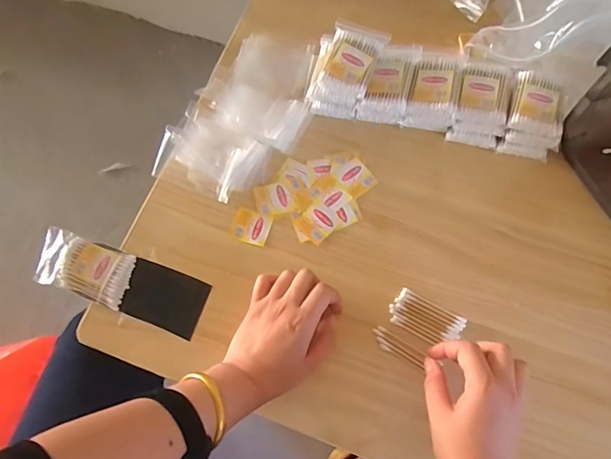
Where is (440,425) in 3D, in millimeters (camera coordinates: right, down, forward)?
(114, 166, 369)

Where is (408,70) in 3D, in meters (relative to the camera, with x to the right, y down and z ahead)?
(0.121, -0.187, 0.512)

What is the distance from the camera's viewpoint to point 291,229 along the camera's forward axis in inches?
19.86

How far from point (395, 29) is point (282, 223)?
1.409 ft

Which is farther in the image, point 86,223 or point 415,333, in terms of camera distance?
point 86,223

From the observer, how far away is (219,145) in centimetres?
53.0

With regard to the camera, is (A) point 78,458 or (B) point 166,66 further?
(B) point 166,66

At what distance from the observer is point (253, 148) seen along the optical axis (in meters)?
0.526

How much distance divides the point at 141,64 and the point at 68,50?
7.62 inches

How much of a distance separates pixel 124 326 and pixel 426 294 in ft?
1.081

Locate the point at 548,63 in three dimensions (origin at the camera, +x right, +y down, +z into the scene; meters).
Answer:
(0.297, -0.203, 0.533)

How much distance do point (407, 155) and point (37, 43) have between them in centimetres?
112.7

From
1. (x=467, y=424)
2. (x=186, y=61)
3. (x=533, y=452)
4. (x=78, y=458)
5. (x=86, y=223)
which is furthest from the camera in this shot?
(x=186, y=61)

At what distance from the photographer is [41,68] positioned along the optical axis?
115.3cm

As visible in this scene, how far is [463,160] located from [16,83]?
1159 millimetres

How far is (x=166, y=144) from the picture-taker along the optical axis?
1.733 ft

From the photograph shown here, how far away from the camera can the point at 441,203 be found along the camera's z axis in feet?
1.659

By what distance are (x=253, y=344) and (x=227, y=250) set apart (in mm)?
119

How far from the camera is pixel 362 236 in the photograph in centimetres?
49.7

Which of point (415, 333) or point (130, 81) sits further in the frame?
point (130, 81)

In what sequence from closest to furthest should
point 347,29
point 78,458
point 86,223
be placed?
point 78,458
point 347,29
point 86,223

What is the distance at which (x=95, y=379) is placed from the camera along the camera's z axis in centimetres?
47.3

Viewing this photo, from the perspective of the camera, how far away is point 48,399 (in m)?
0.477
